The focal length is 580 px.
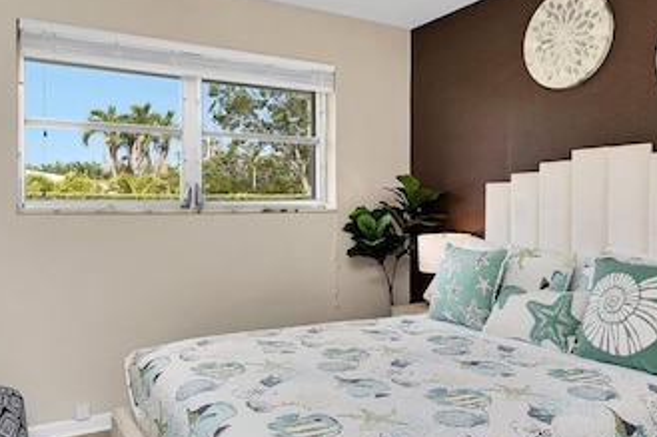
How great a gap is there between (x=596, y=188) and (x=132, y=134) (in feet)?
8.65

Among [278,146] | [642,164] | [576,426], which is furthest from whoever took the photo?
[278,146]

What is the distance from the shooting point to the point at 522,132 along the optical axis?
11.7 ft

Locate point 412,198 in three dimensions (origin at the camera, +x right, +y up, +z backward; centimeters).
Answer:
(60, 14, -411)

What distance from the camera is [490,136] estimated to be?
3.79 metres

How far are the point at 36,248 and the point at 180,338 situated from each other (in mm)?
959

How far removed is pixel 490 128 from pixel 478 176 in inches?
12.9

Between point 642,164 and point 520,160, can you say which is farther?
point 520,160

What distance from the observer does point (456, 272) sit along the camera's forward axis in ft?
10.2

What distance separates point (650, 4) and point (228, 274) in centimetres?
276

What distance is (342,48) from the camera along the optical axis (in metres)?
4.10

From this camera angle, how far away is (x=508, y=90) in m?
3.66

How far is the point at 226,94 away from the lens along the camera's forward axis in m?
3.76

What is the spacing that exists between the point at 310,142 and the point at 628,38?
2.05 metres

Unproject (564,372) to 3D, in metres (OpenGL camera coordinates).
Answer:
(0.88, -0.57, -2.15)

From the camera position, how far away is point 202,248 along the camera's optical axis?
3.59 metres

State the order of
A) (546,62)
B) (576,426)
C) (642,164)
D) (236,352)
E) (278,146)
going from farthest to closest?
(278,146) → (546,62) → (642,164) → (236,352) → (576,426)

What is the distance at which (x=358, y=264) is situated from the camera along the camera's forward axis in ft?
13.8

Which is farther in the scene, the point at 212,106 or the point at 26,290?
the point at 212,106

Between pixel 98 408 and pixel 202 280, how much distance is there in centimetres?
92

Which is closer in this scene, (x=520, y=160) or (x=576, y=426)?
(x=576, y=426)

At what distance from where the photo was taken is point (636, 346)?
2.20 m

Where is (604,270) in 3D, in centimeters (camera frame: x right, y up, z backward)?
(120, -23, -251)
